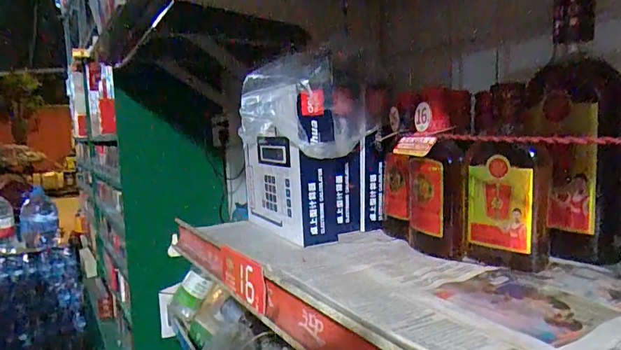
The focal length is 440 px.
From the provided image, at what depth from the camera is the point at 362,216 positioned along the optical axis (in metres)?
0.524

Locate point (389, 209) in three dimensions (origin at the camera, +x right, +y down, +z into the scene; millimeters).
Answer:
(92, 40, 511)

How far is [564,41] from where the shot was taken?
1.352 feet

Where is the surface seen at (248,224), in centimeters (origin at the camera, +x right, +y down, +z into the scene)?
(-8.4, 6.7, 60.0)

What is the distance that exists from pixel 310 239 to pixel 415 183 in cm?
12.5

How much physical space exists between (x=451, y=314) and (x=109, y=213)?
5.672 feet

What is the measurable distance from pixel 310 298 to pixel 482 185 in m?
0.204

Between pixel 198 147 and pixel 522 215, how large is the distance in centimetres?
102.2

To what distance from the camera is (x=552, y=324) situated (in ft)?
0.892

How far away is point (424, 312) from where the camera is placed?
294 millimetres

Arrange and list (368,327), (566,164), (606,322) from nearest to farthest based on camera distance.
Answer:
(368,327), (606,322), (566,164)

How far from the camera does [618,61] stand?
0.401m

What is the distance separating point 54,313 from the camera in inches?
97.98

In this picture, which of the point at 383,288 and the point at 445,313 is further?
the point at 383,288

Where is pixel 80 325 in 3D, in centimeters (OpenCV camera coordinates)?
(-131.5, 85.9, 252.1)

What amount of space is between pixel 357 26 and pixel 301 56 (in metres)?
0.067

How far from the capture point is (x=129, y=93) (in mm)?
1202

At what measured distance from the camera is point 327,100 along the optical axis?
0.468m

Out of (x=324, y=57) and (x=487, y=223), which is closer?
(x=487, y=223)

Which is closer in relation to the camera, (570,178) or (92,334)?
(570,178)

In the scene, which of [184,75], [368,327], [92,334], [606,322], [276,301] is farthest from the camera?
[92,334]

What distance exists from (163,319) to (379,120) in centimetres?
84.5

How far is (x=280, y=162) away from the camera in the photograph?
1.632ft
